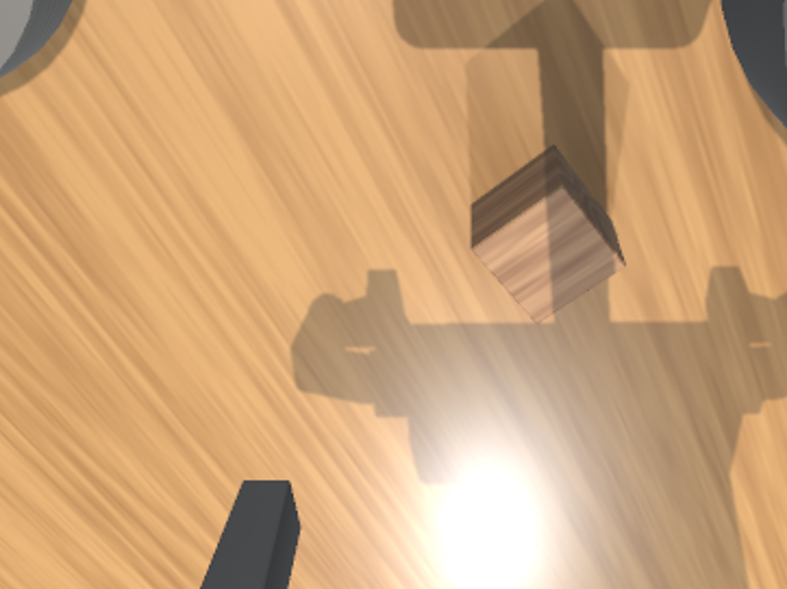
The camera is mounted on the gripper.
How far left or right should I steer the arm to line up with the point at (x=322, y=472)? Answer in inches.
2.5 in to the left

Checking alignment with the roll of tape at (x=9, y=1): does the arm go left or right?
Left

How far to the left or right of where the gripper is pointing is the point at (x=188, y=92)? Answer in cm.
8.5 cm to the left

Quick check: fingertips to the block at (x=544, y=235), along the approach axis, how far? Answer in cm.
About 8.2 cm

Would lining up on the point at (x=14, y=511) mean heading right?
No

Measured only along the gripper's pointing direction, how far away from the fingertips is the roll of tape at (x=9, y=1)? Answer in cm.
About 8.9 cm

